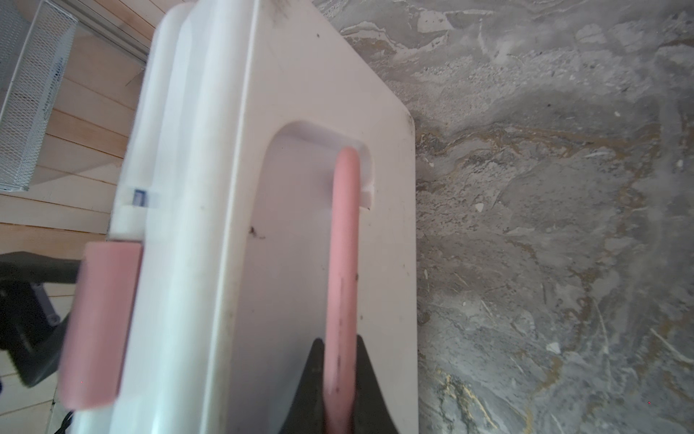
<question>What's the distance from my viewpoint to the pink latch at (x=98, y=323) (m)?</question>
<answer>0.071 meters</answer>
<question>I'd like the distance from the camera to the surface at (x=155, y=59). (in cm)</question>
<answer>8.8 centimeters</answer>
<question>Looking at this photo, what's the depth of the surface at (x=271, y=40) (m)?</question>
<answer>0.083 meters</answer>
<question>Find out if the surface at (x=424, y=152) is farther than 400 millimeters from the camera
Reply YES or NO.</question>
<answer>NO</answer>
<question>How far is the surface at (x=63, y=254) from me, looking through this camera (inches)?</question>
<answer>21.7 inches</answer>
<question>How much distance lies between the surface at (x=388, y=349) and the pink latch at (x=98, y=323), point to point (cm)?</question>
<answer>12.3 centimeters</answer>
